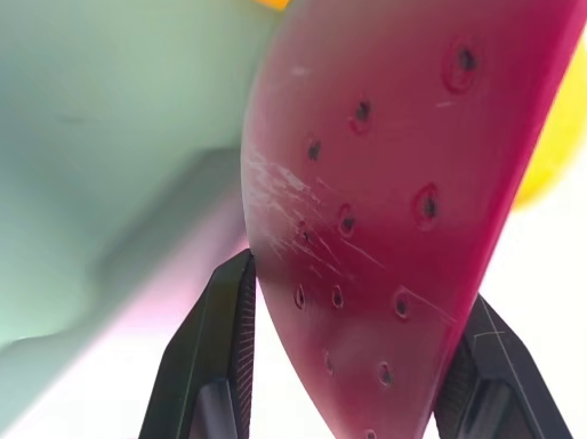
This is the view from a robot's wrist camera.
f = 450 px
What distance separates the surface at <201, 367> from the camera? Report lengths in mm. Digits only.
82
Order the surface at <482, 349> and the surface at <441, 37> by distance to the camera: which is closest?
surface at <441, 37>
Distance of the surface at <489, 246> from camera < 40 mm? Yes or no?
No
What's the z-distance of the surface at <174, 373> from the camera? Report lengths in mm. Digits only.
82
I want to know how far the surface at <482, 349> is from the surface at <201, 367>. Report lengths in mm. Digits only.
56
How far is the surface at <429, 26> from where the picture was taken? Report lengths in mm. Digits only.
66
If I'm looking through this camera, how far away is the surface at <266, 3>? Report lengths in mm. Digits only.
185
